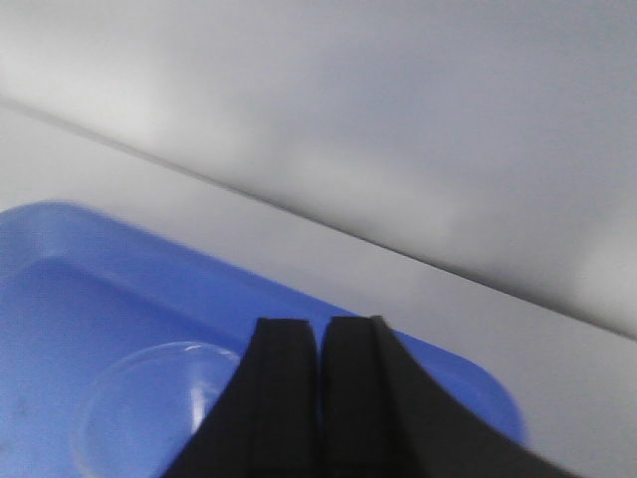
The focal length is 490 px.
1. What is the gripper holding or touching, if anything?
I can't see anything held in the gripper, but its fingers block the view of part of the clear round object behind them.
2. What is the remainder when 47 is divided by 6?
The remainder is 5.
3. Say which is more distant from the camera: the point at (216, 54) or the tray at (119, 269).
It's the point at (216, 54).
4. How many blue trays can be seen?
One blue tray.
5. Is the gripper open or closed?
The gripper looks closed or almost closed, with its two dark fingers side by side.
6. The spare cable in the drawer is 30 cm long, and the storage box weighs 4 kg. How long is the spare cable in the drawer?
The spare cable is 30 cm long.
